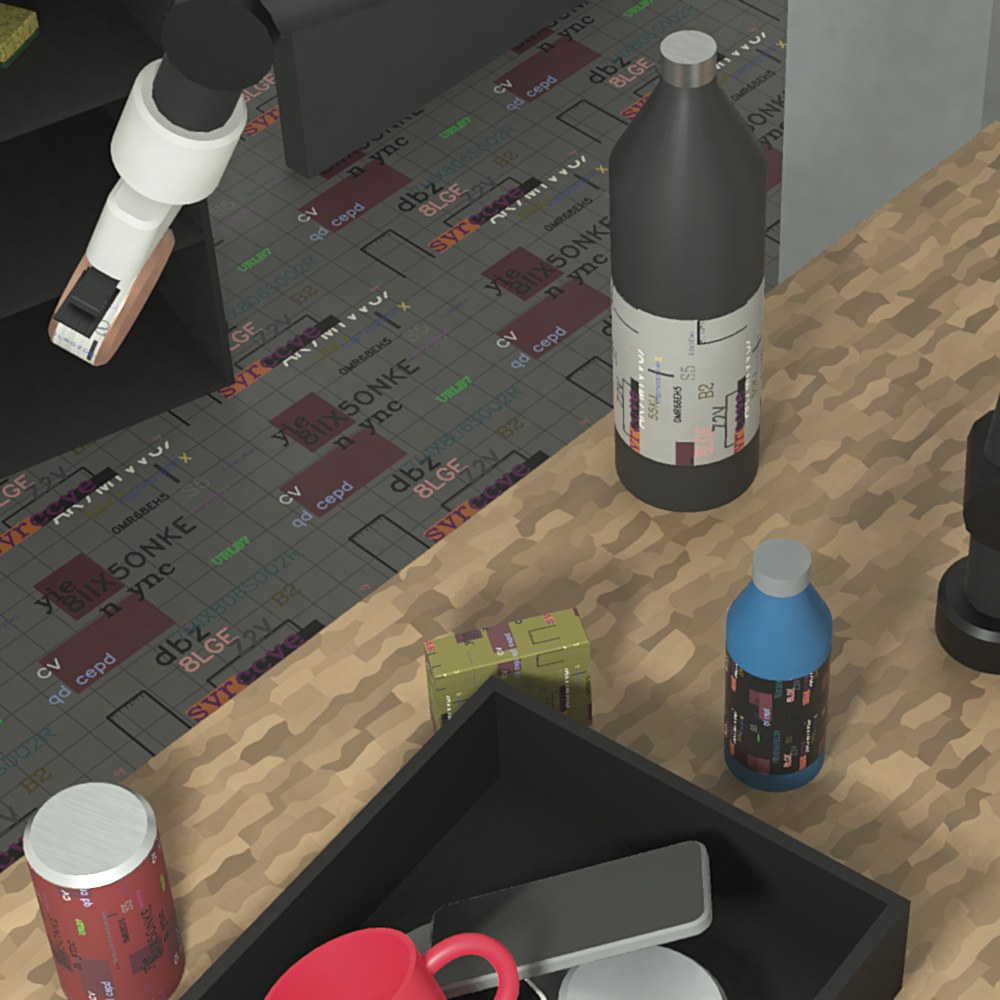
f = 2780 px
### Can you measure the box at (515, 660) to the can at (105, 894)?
0.27 m.

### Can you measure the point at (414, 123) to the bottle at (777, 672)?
1.86 m.

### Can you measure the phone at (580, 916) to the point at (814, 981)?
0.14 m.

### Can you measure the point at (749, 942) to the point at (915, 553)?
0.30 m.

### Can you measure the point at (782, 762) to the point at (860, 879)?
0.13 m.

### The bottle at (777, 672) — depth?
1.45 m.

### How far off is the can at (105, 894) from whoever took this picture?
1.36 m.

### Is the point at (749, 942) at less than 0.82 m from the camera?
No.

